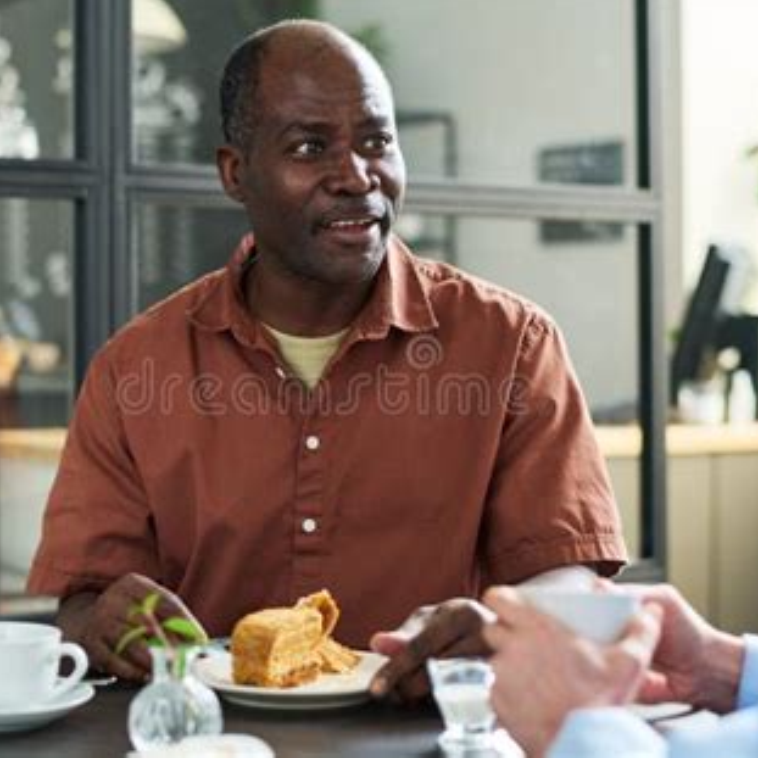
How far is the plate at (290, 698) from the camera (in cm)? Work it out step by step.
Edge pixels: (195, 665), (381, 667)
Physical size: about 14.7 cm
Size in the image = sqrt((381 - 195)^2 + (667 - 665)^2) = 186 px
Focal length: about 2870 px
Depth = focal length * physical size / size in the image = 2870 * 14.7 / 186 = 226.8 cm
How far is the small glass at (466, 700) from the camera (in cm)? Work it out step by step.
Edge pixels: (461, 659), (461, 752)
Physical size: about 7.1 cm
Size in the image = 752 - 659 = 93 px
Depth = focal length * physical size / size in the image = 2870 * 7.1 / 93 = 219.1 cm
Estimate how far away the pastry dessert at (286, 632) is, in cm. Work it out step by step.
Edge pixels: (230, 653), (339, 617)
Physical size: about 9.2 cm
Size in the image = sqrt((339 - 230)^2 + (653 - 617)^2) = 115 px
Depth = focal length * physical size / size in the image = 2870 * 9.2 / 115 = 229.6 cm
